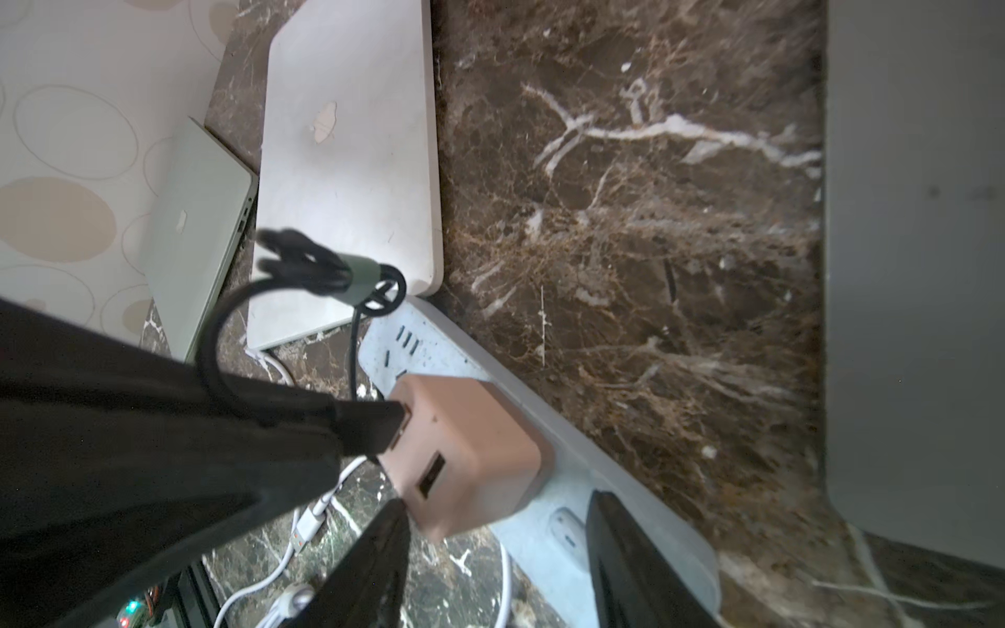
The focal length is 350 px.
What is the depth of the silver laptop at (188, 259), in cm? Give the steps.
Real size ≈ 22.0 cm
Edge pixels: (166, 340), (220, 143)
Size in pixels = √((220 − 166)² + (340 − 143)²) = 204 px
Depth = focal length × real size / size in pixels = 350 × 22.0 / 204 = 37.7 cm
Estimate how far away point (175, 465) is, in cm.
6.1
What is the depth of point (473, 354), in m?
0.153
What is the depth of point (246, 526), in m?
0.078
